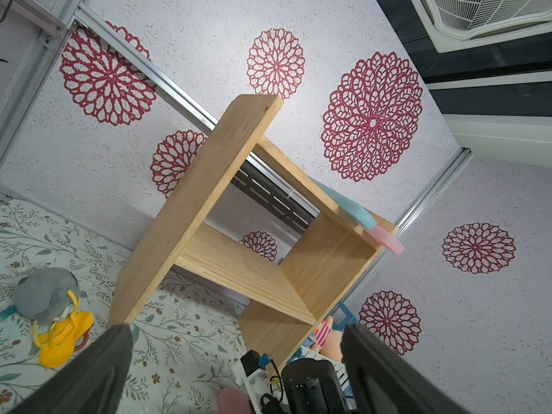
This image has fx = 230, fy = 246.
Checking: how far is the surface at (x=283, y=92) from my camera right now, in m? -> 0.656
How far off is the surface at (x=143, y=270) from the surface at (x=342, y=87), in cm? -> 69.5
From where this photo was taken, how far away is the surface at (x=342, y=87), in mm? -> 713
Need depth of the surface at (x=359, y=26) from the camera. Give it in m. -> 0.661
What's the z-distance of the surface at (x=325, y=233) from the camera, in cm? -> 65.3
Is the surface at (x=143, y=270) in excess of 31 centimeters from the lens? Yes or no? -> Yes
